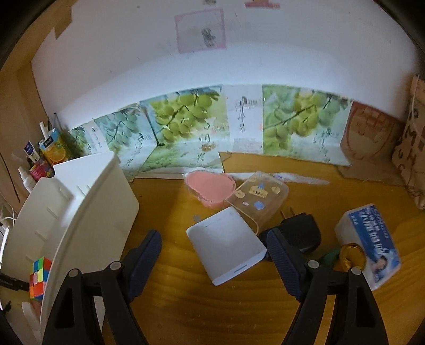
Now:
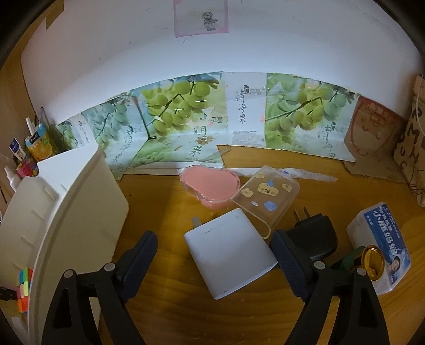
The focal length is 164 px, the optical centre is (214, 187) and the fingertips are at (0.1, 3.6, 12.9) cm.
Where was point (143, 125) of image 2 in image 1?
[152, 133]
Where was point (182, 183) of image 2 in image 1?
[186, 186]
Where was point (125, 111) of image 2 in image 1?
[135, 120]
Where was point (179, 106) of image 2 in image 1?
[184, 116]
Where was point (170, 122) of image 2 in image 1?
[177, 130]
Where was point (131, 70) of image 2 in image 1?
[140, 83]
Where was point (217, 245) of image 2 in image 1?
[213, 237]
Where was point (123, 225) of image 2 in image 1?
[133, 222]
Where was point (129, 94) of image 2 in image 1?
[139, 105]
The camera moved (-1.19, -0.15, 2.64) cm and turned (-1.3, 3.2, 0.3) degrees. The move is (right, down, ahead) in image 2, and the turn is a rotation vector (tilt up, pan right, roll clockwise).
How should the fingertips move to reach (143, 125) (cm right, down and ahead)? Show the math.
Same point in image 1: (152, 133)
Lens distortion: too large to triangulate
Estimated depth ~ 26.9 cm
Right of the camera ~ -13.2 cm
Down from the camera ~ -11.4 cm
Offset = (right, down, depth) - fingertips = (-13.2, -11.4, 26.9) - (0.1, 3.6, 12.9) = (-13.3, -15.0, 14.0) cm
Between the fingers? no
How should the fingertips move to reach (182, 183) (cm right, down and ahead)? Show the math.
Same point in image 1: (186, 186)
Lens distortion: small
Without the rotation = (186, 186) rotated by (1.3, -3.2, -0.3) degrees = (176, 182)
Shift in x = 176 - 182 = -6 px, too small to triangulate
Estimated depth ~ 18.4 cm
Right of the camera = (x - centre x) * depth / focal length = (182 - 214) * 18.4 / 164 = -3.6 cm
Down from the camera = (y - centre y) * depth / focal length = (183 - 187) * 18.4 / 164 = -0.4 cm
Offset = (right, down, depth) - fingertips = (-3.6, -0.4, 18.4) - (0.1, 3.6, 12.9) = (-3.7, -4.0, 5.5) cm
Between the fingers? no
